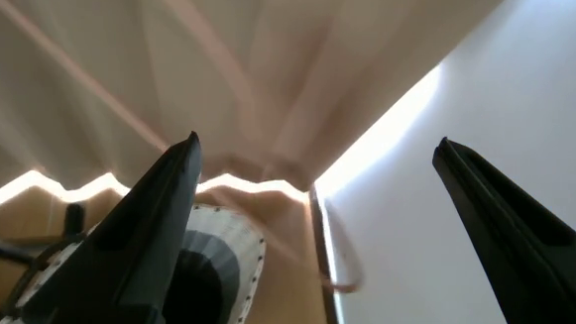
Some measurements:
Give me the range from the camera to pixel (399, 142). Around 74.0 centimeters.
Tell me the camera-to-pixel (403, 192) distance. Roughly 72.8 centimeters.
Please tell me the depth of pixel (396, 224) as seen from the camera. Pixel (396, 224) sits about 75.5 centimeters away.
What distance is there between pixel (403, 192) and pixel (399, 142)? ~11.8 centimeters
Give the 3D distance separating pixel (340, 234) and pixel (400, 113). Best guess: 43.7 centimeters.
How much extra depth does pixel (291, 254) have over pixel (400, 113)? The gap is 37.1 centimeters.
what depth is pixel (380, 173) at Looks like 80.6 centimeters.
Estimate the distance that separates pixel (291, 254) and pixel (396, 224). Somewhere around 46.0 centimeters.
